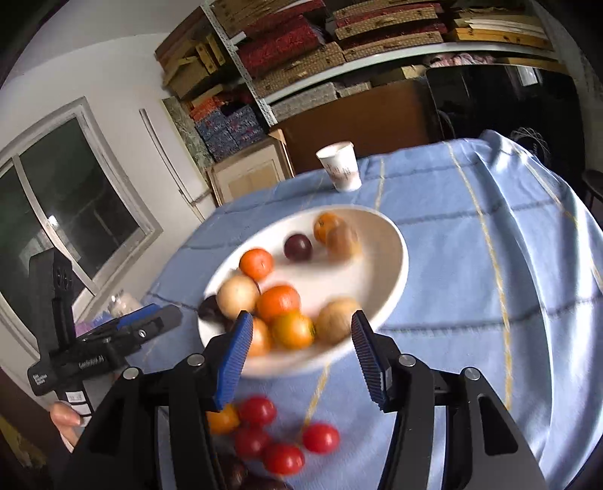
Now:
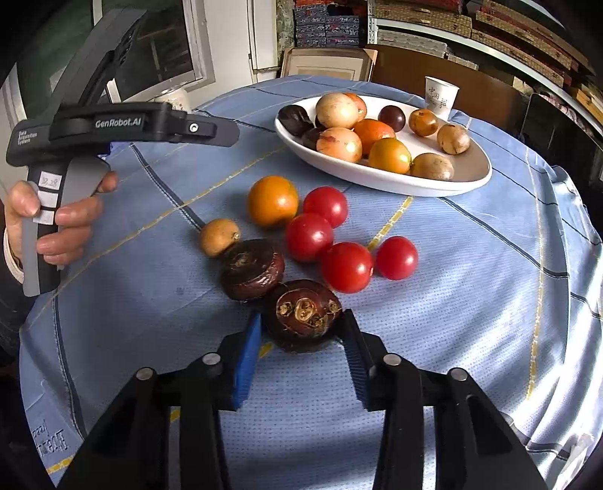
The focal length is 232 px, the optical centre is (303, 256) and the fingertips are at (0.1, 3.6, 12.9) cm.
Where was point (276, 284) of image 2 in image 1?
[244, 481]
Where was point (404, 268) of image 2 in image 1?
[328, 447]
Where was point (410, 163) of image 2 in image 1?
[311, 332]
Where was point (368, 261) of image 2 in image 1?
[293, 456]
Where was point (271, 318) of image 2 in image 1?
out of view
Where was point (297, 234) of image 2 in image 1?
[241, 445]
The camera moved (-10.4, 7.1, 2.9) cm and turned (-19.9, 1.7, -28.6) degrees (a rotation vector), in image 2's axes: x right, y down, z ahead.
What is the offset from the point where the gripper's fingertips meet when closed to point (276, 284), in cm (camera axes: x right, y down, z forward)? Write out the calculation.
Same point in image 1: (244, 481)
Lens distortion: too large to triangulate
Depth by eye ≈ 12.4 cm
Right of the camera = (x − centre x) × depth / focal length = (276 − 303) × 12.4 / 232 = -1.4 cm
Down from the camera = (y − centre y) × depth / focal length = (284 − 256) × 12.4 / 232 = 1.5 cm
From the fingertips = (right, down, depth) − fingertips = (-1.4, 1.5, 12.4) − (0.1, 3.6, 12.9) = (-1.5, -2.1, -0.5) cm
Would closing now pinch that exact spot? no
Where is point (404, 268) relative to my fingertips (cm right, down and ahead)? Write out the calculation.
Same point in image 1: (328, 447)
Lens distortion: too large to triangulate
Depth by eye ≈ 12.9 cm
Right of the camera ≈ 6.1 cm
Down from the camera ≈ 0.7 cm
From the fingertips = (right, down, depth) − fingertips = (6.1, 0.7, 12.9) − (0.1, 3.6, 12.9) = (6.0, -2.9, 0.0) cm
Would closing now pinch that exact spot? no
